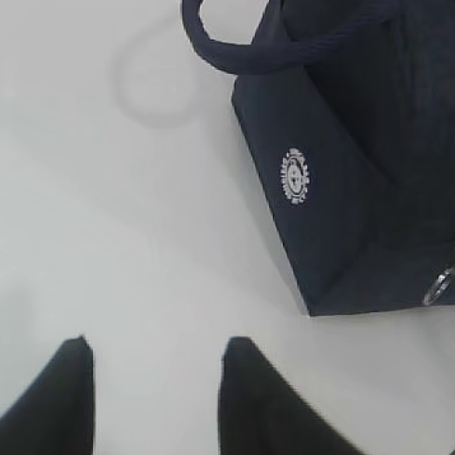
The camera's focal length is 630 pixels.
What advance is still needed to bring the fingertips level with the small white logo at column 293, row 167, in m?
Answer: Estimated 0.257 meters.
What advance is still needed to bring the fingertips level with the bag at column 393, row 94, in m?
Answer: Estimated 0.175 meters.
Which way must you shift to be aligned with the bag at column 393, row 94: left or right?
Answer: For the bag at column 393, row 94, it's right.
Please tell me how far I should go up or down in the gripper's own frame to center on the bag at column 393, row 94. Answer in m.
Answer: The gripper's vertical error to the bag at column 393, row 94, expressed in its own frame, is 0.027 meters up.
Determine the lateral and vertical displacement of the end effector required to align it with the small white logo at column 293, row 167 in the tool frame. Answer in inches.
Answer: The gripper should go 3.3 inches to the right and 1.2 inches down.
